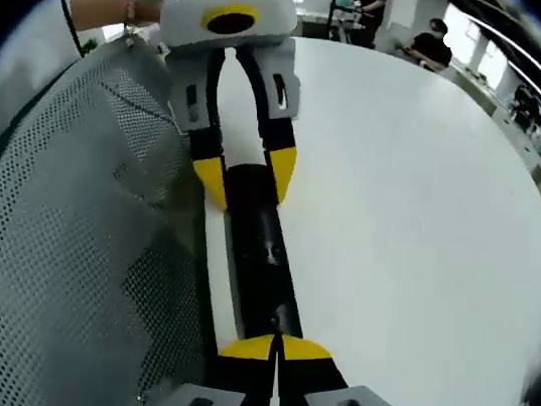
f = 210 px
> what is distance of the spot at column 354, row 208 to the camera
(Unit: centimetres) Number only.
18.3
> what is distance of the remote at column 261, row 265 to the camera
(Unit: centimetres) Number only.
14.5
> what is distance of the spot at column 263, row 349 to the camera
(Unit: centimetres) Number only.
8.1
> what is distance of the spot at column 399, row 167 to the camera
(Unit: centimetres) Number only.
21.8
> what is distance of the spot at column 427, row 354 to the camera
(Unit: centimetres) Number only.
10.8
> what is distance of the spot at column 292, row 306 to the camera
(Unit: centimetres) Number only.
13.2
